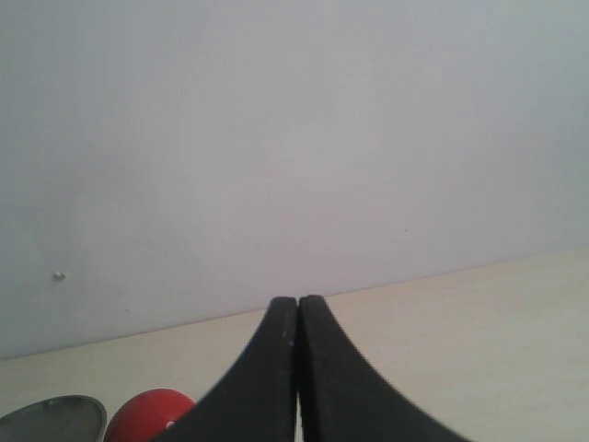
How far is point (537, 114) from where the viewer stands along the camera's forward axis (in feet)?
1.974

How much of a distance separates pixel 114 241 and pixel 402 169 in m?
0.430

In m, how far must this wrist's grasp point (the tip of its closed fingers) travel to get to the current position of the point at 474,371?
0.408

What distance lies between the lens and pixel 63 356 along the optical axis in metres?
0.708

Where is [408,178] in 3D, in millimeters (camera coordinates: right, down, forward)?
(160, -36, 632)

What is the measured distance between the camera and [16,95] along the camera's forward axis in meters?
0.608

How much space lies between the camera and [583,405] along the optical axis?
0.387m

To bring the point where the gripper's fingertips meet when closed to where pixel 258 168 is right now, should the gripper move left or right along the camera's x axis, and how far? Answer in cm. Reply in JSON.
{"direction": "left", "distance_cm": 5.0}

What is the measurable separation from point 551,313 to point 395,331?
0.177 m

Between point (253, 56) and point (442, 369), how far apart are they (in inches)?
16.93

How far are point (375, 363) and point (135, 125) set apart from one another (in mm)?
431

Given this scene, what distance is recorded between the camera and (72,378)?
2.084 ft

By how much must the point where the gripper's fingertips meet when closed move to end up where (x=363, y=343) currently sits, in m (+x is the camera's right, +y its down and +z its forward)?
(0.084, 0.134, 0.431)

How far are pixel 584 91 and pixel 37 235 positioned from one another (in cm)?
78.0

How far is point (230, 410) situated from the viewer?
6.9 centimetres

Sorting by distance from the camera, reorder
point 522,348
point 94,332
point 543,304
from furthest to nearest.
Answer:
point 94,332, point 543,304, point 522,348

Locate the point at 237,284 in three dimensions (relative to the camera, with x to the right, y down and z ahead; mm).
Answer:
(-84, 124, 692)

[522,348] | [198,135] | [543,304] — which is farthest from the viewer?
[198,135]

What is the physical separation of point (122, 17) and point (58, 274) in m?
0.387

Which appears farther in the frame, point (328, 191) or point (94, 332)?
point (94, 332)

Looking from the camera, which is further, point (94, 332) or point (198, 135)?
point (94, 332)

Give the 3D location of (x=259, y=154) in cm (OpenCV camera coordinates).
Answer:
(-4.7, -6.9, 62.6)

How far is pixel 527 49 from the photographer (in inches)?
22.69

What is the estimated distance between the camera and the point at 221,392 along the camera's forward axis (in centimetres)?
7.4

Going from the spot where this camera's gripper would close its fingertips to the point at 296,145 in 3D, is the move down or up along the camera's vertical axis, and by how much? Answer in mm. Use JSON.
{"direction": "up", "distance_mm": 113}

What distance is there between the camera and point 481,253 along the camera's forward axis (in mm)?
666
